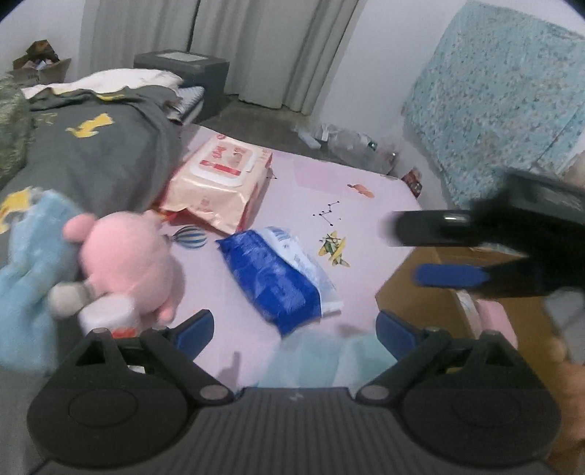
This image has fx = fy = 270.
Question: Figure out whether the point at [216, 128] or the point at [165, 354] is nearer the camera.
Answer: The point at [165, 354] is nearer.

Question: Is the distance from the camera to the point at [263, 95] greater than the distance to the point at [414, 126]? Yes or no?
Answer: yes

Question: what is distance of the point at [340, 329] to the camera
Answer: The point at [340, 329] sits about 30 cm away.

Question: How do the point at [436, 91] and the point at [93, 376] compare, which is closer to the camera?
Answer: The point at [93, 376] is closest.

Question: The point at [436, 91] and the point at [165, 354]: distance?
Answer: It's about 180 cm.

